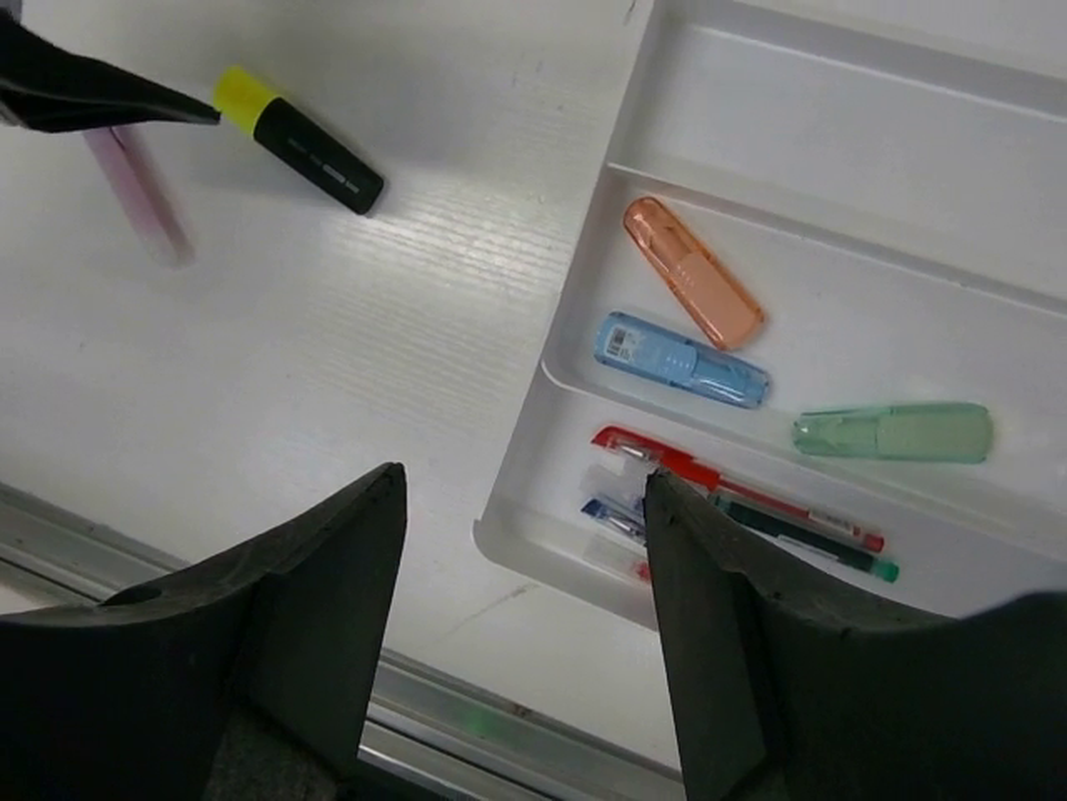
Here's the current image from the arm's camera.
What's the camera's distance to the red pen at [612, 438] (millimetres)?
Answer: The red pen at [612, 438] sits about 336 millimetres away.
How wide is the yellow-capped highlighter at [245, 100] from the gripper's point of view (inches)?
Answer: About 1.0 inches across.
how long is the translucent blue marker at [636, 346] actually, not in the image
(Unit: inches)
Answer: Roughly 3.3 inches at its longest.
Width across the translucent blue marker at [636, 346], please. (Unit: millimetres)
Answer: Probably around 23 millimetres.
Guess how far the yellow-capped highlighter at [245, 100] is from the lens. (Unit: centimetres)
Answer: Close to 34.8 centimetres.
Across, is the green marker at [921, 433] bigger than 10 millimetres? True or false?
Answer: True
